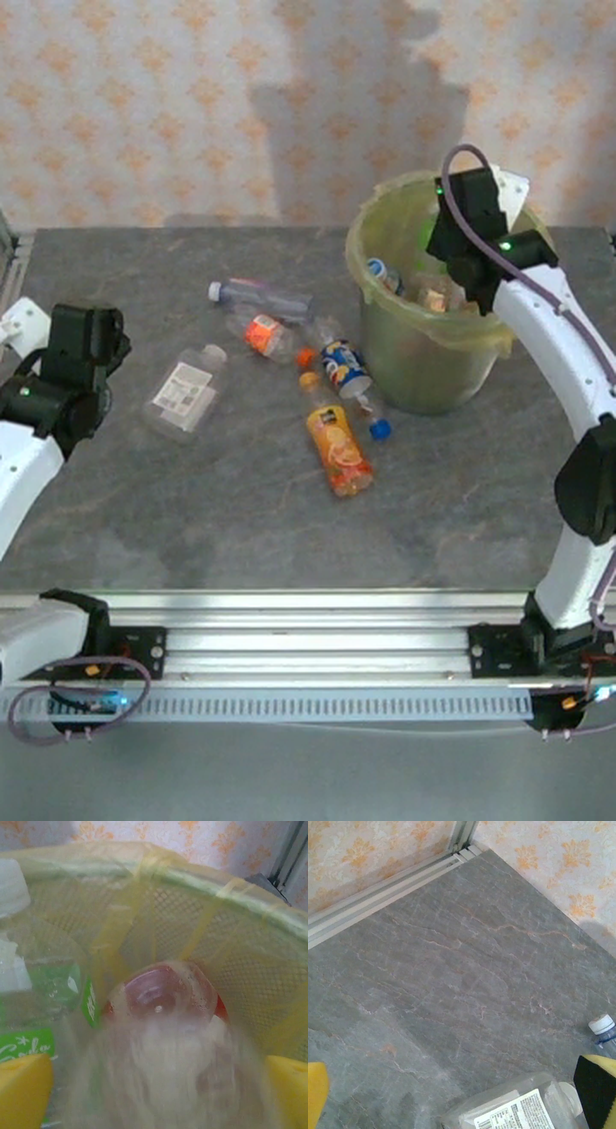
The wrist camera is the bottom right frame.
Which way and how far, on each of its three axes, should the hand travel to reach the white-labelled bottle at (514, 1110)? Reply in plain English. 6.9 cm to the right, 17.3 cm down and 10.9 cm forward, gripper frame.
Do you know how far the fingertips are from the metal rail at (348, 911)? Reply in plain English. Looks like 36.0 cm.
Question for the scene: gripper goes 10 cm ahead in its facing direction — is the capped bottle at (614, 1036) still beyond it? (yes/no) yes
How much do the fingers need to go left or right to get in line with the capped bottle at (614, 1036)? Reply in plain English. From here, 23.3 cm to the right.
